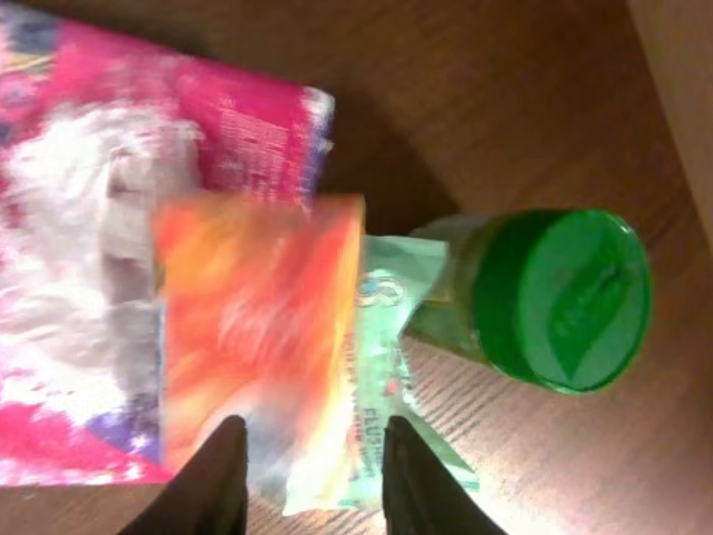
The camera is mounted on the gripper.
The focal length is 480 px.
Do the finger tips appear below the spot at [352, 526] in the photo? No.
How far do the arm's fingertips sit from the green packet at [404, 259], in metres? 0.099 metres from the fingertips.
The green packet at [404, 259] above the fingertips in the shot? Yes.
